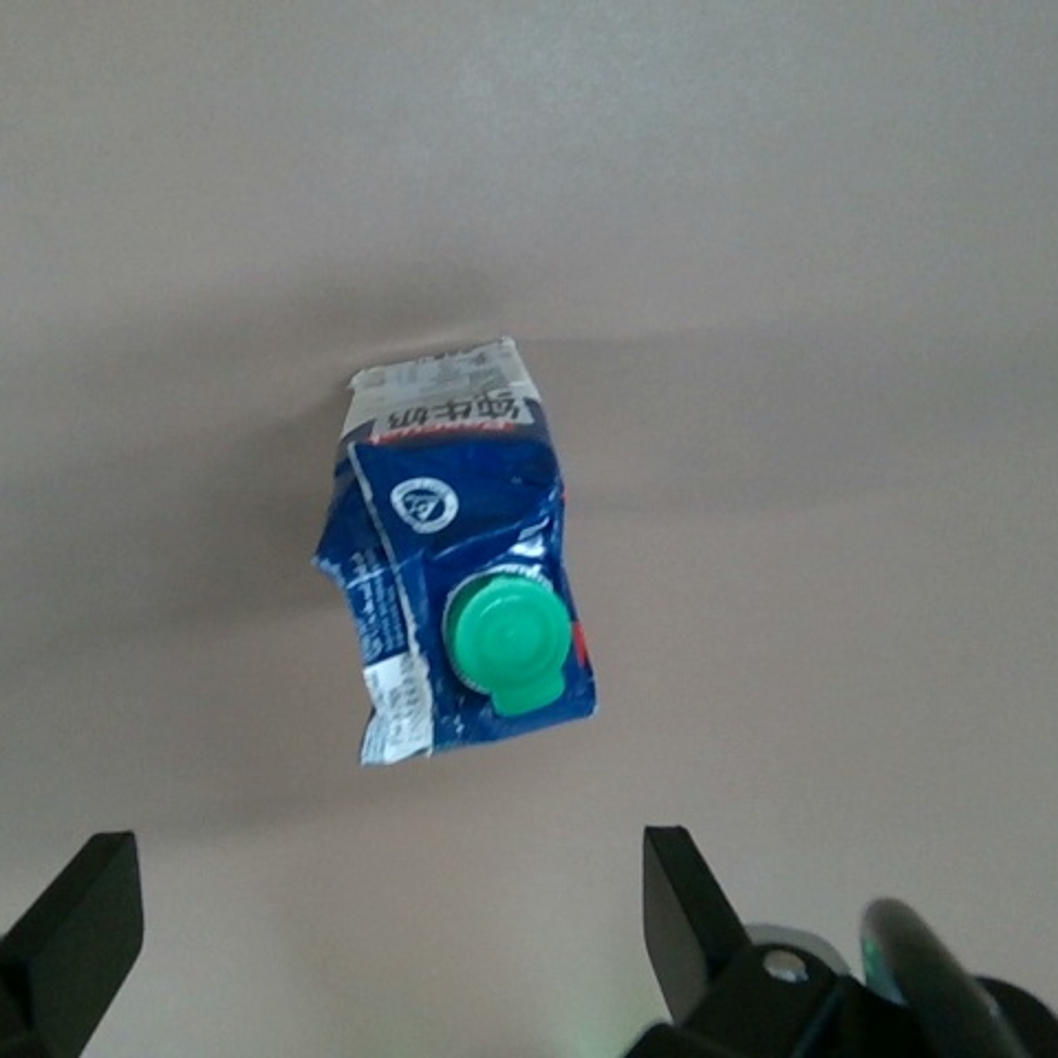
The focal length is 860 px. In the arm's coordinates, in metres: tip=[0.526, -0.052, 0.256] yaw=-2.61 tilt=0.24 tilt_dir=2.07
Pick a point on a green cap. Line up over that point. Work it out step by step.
Green cap: at (503, 627)
Spot straight below the gripper: (405, 687)
Offset right in the picture ≈ 0.025 m
Offset up in the picture ≈ 0.015 m
Picture right, in the arm's axes = (cos(yaw), sin(yaw)) = (cos(-2.61), sin(-2.61)) = (-0.862, -0.507)
Picture up, in the arm's axes = (-sin(yaw), cos(yaw)) = (0.507, -0.862)
Move = offset right * picture right + offset up * picture up = 0.025 * (-0.862, -0.507) + 0.015 * (0.507, -0.862) = (-0.014, -0.026) m
Target = tip + move = (0.526, -0.052) + (-0.014, -0.026) = (0.512, -0.078) m
Distance to move = sqrt((-0.014)^2 + (-0.026)^2) = 0.030 m
Lined up already (within 0.02 m)? 0.030 >= 0.02, so no
